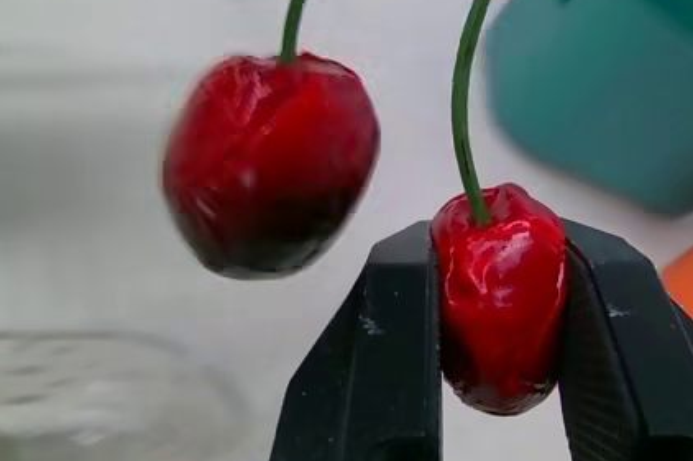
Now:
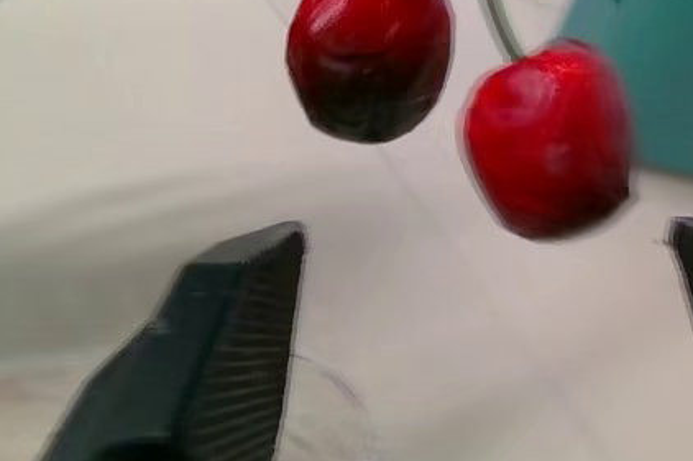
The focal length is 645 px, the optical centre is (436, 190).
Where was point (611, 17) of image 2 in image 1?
[557, 14]
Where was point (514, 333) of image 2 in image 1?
hidden
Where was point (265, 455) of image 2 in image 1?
on the gripper
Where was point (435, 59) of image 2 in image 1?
moved
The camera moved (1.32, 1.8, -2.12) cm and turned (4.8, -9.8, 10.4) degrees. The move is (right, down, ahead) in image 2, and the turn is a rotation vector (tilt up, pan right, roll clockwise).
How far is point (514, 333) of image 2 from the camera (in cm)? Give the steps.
Same point in image 1: hidden, so can't triangulate
Depth ~ 34.4 cm
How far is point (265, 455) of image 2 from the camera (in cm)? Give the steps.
Same point in image 1: it moves with the camera, so can't triangulate
Depth ~ 7.8 cm
